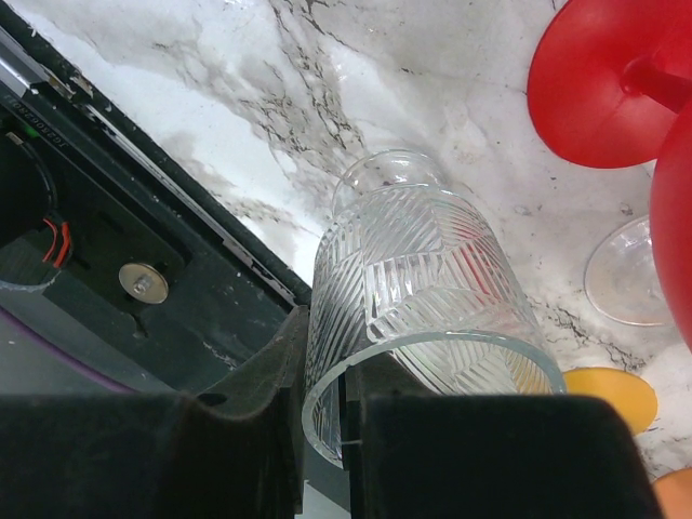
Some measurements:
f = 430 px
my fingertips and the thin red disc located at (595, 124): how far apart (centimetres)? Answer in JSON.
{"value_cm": 12.9}
